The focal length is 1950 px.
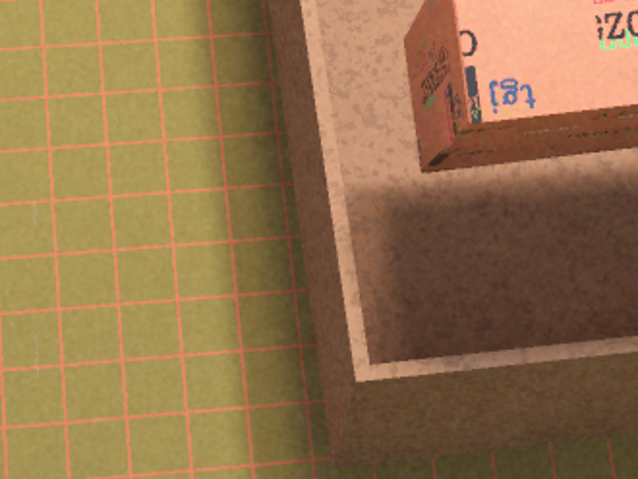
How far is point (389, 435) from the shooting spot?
0.80 metres

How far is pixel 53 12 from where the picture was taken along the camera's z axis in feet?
2.98

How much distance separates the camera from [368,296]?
2.827 ft

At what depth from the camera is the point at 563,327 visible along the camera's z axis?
33.94 inches

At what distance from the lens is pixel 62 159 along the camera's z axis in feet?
2.89

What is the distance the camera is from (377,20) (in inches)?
35.98

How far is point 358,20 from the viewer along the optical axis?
0.91 metres
